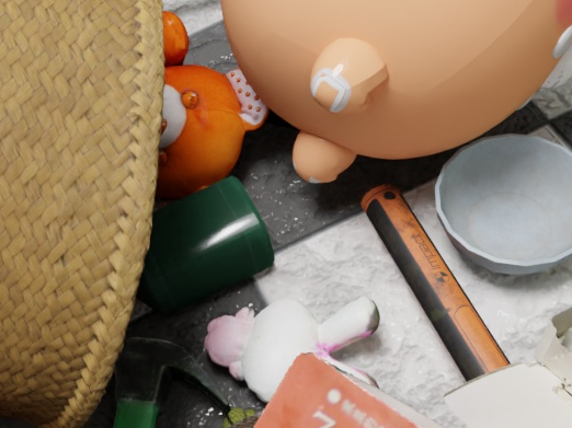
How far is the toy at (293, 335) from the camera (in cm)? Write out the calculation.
Edges: (204, 348), (380, 321)
True size: about 11.9 cm
Apparent size = sqrt((380 - 204)^2 + (348 - 321)^2) = 178 px
Focal length: about 1010 px
Distance = focal length * true size / apparent size = 1010 * 11.9 / 178 = 67.5 cm
